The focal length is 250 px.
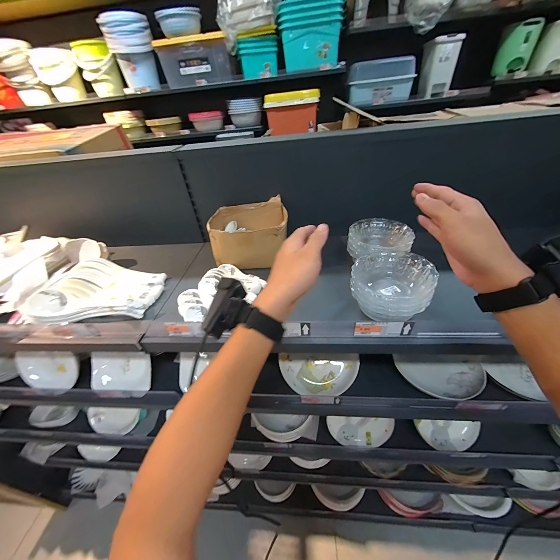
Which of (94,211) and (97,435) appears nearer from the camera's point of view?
(97,435)

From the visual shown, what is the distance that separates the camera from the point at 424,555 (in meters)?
1.064

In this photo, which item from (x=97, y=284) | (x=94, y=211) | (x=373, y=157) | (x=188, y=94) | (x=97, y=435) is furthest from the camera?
(x=188, y=94)

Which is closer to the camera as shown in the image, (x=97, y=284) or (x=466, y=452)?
(x=97, y=284)

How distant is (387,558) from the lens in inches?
42.40

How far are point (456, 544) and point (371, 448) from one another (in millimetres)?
850

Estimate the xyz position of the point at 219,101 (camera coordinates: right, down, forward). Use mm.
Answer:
(-567, -1660, 2282)

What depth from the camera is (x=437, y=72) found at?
205.6 cm

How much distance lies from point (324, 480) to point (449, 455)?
510 millimetres

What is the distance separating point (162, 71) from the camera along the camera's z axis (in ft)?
6.833

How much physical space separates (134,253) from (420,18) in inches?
98.37

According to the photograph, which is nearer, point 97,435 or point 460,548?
point 97,435

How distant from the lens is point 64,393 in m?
0.655

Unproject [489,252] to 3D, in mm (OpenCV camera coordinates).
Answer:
(231, -30, 270)

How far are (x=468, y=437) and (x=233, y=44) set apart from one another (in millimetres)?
2772

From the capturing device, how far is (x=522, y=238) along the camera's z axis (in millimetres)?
867

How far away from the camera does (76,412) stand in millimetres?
887

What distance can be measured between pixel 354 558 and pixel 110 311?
1.482 m

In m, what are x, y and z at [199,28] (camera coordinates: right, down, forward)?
(-0.640, -2.002, 1.949)

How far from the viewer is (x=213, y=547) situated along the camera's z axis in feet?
3.716

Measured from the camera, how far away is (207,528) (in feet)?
3.780

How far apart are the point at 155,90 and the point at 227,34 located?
0.794 metres

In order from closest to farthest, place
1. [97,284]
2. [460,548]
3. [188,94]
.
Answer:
1. [97,284]
2. [460,548]
3. [188,94]
